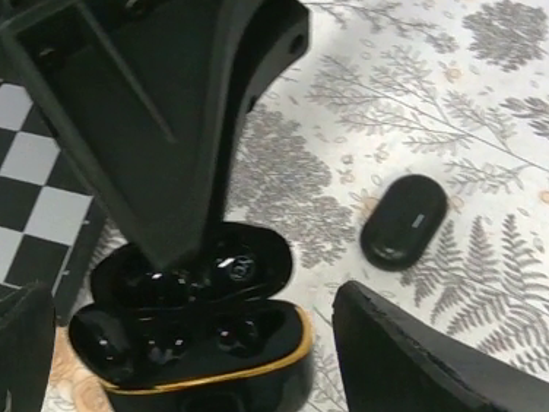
- If you measured the small black oval earbud with a tape, what would you get along its longest side? Reply in plain English.
- The physical length of the small black oval earbud comes to roughly 0.066 m.
- Give your best guess for how wide the small black oval earbud is. Reply in plain English.
- The small black oval earbud measures 0.038 m across.
- Need to know the nearer one: the small black oval earbud or the charging case. Reply in plain English.
- Between the charging case and the small black oval earbud, the nearer to the camera turns out to be the charging case.
